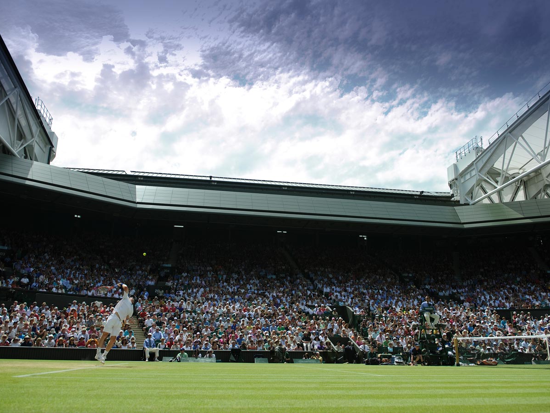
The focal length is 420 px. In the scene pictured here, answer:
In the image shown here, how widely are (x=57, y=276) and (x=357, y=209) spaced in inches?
883

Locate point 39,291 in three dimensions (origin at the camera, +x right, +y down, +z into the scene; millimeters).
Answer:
(-13084, 4730, 23765)

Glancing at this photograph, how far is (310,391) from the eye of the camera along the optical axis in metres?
5.57

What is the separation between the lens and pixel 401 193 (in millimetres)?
43819

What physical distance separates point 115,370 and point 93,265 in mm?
23837

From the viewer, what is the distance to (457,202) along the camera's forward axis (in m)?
43.3

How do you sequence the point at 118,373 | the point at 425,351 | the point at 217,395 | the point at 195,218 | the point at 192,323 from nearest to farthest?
the point at 217,395
the point at 118,373
the point at 425,351
the point at 192,323
the point at 195,218

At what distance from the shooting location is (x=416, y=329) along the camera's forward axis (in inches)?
954

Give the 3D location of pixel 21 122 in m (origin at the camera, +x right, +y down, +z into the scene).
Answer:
(-16.83, -5.59, 28.43)

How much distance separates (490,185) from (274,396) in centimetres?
4235

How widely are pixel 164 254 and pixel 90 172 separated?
11.3m

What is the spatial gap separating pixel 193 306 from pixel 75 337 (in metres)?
8.54

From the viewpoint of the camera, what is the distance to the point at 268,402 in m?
4.36

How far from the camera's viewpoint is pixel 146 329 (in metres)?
22.9

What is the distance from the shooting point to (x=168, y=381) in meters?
6.55

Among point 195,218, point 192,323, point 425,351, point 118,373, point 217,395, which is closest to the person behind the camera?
point 217,395

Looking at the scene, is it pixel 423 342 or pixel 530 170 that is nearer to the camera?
pixel 423 342

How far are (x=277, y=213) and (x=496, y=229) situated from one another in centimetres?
1896

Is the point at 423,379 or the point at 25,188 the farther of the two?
the point at 25,188

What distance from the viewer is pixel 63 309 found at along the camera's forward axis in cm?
2343

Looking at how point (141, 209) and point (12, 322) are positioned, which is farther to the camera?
point (141, 209)

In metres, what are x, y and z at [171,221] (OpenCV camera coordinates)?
(-9.11, 1.32, 37.51)

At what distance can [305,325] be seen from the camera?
24.2 m
